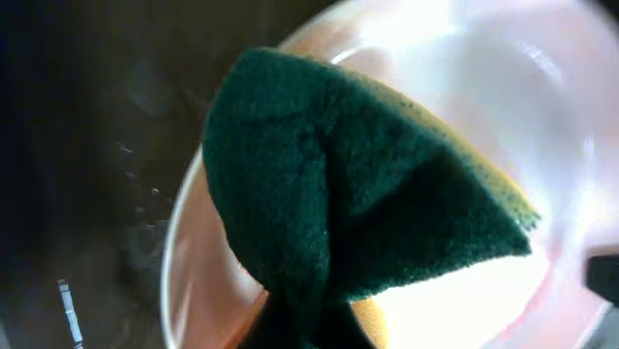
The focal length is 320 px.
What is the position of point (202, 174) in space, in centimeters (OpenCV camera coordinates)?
(-3.4, 0.0, 10.1)

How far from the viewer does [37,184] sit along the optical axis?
0.090 metres

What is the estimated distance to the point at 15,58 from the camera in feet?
0.268

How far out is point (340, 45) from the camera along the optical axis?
10.3 cm

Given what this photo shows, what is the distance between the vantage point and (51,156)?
3.51 inches

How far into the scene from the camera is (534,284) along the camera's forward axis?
0.512ft

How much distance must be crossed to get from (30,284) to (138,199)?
0.132ft

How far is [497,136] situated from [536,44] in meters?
0.037

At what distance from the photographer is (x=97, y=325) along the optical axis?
10.4 cm

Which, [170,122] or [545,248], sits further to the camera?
[545,248]

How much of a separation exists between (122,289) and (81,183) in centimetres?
3.7

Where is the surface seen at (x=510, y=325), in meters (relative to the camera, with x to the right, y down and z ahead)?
(0.101, 0.076, 0.158)

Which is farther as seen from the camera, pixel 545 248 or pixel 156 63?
pixel 545 248

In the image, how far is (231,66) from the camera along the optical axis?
96mm

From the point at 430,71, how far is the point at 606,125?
9.7 cm

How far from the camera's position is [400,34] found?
10.6 centimetres

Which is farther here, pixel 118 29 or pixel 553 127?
pixel 553 127

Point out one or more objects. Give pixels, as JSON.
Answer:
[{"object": "green-and-yellow sponge", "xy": [338, 195]}]
